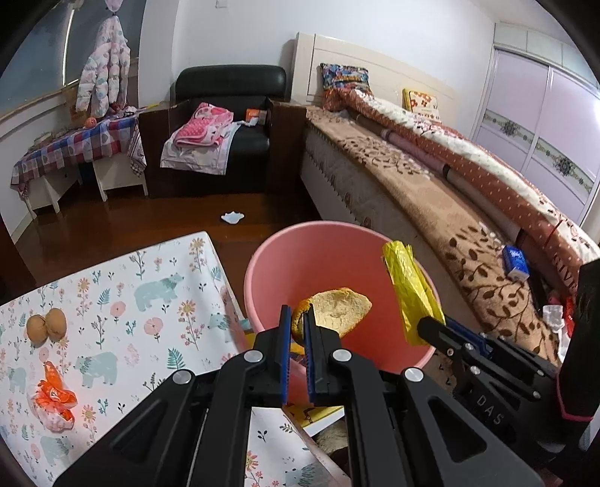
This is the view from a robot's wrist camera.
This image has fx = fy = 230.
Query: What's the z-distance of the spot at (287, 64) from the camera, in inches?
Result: 53.2 in
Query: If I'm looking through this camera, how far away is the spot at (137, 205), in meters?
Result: 1.132 m
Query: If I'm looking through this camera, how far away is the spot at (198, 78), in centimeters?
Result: 114.9 cm
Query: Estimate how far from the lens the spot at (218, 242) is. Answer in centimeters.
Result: 100.7 cm
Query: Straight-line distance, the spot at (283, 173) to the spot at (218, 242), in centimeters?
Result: 55.0 cm
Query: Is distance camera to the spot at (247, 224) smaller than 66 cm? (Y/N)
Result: N
